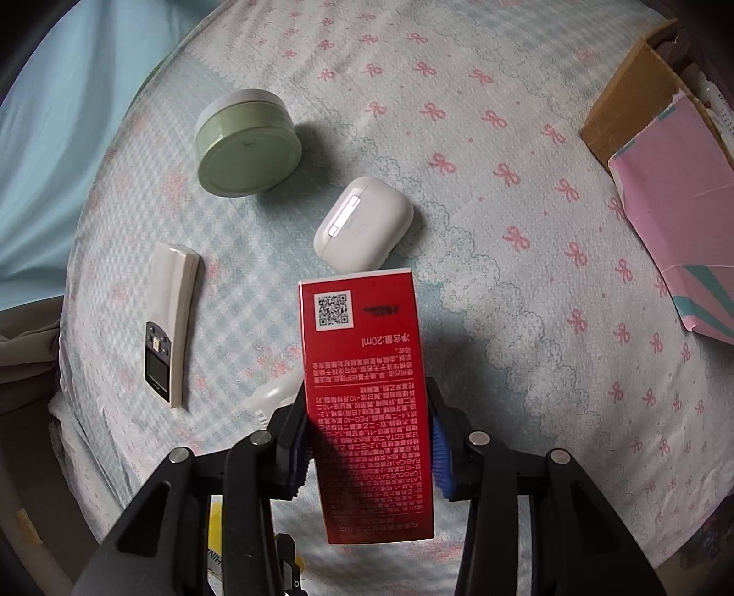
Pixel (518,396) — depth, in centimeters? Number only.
14.6
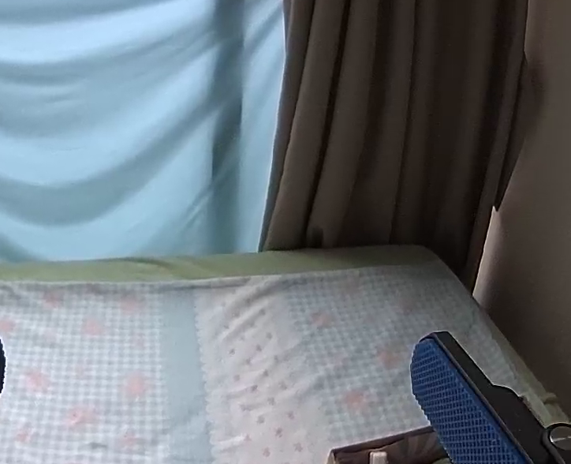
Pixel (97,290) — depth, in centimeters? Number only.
91.3
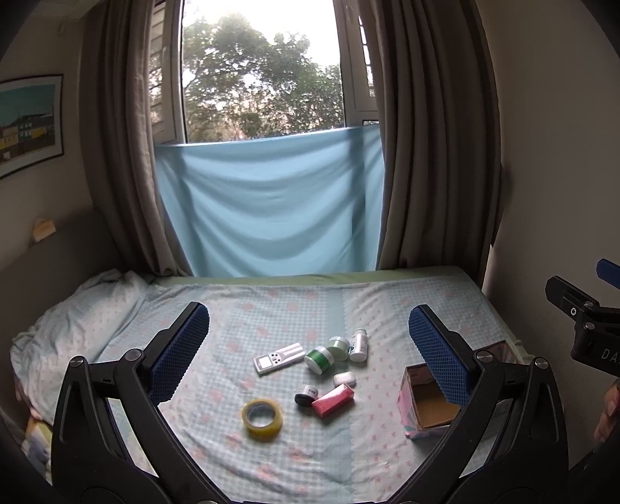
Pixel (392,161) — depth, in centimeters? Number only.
88.2
